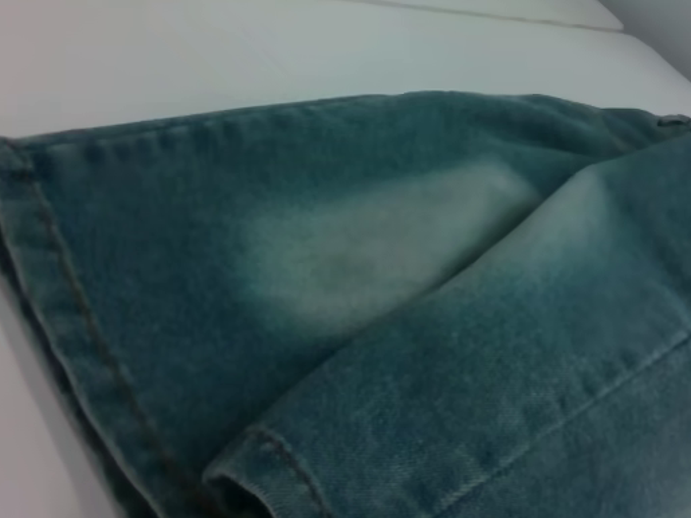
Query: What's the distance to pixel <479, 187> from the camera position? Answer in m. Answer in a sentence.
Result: In camera coordinates, pixel <479, 187> has a depth of 0.387 m.
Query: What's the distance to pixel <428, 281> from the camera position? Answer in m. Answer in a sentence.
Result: In camera coordinates, pixel <428, 281> has a depth of 0.325 m.
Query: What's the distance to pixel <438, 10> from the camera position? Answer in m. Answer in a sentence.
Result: In camera coordinates, pixel <438, 10> has a depth of 0.601 m.
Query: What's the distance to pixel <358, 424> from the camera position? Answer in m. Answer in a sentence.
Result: In camera coordinates, pixel <358, 424> has a depth of 0.240 m.
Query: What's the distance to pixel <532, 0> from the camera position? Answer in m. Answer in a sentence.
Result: In camera coordinates, pixel <532, 0> has a depth of 0.745 m.
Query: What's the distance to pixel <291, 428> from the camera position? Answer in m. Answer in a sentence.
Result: In camera coordinates, pixel <291, 428> has a depth of 0.228 m.
